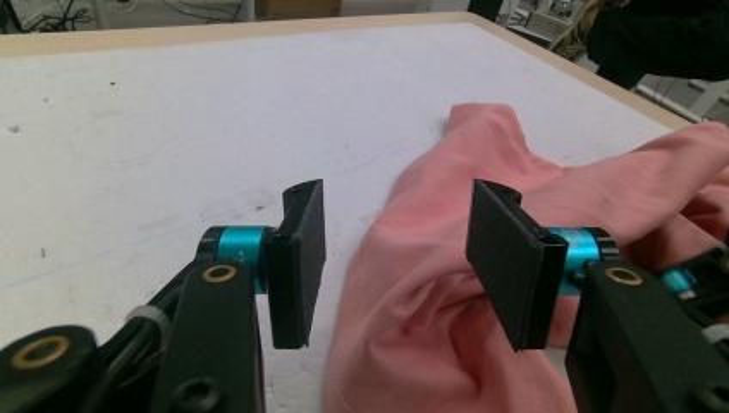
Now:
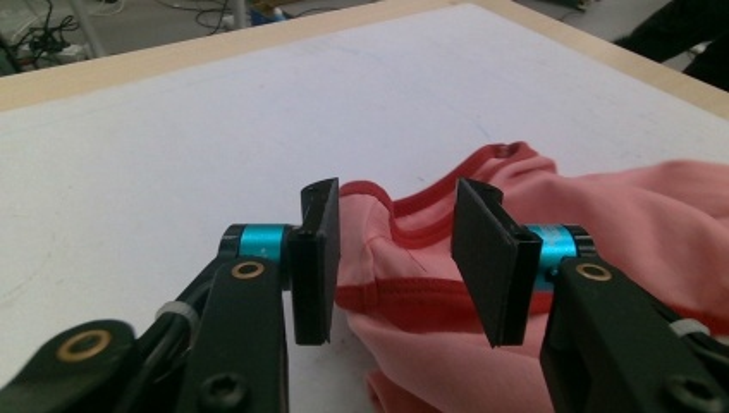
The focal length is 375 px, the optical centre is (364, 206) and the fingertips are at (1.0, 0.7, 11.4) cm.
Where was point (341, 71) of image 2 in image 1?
[367, 56]
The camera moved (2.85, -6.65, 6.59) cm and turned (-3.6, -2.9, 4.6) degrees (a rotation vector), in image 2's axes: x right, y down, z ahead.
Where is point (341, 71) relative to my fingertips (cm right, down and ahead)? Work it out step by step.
Match in image 1: (367, 56)
Lens distortion: small
Without the rotation = (367, 56) rotated by (3.6, 2.9, -4.6) degrees = (373, 27)
Disparity in y = 27 - 71 = -44 px
Pixels from centre = 27 - 206 = -179 px
Depth = (focal length * move down - pixels from centre * move ahead) / disparity = (375 * (-6.65) - (-179) * 6.59) / (-44) = (-2493.75 - (-1179.61)) / (-44) = -1314.14 / (-44) = 29.9 cm
Right of the camera = (x - centre x) * depth / focal length = (341 - 364) * 29.9 / 375 = -1.8 cm
Down from the camera = (y - centre y) * depth / focal length = (71 - 206) * 29.9 / 375 = -10.8 cm
Offset = (right, down, depth) - fingertips = (-1.8, -10.8, 29.9) - (1.0, 0.7, 11.4) = (-2.8, -11.5, 18.5) cm
Between the fingers? no
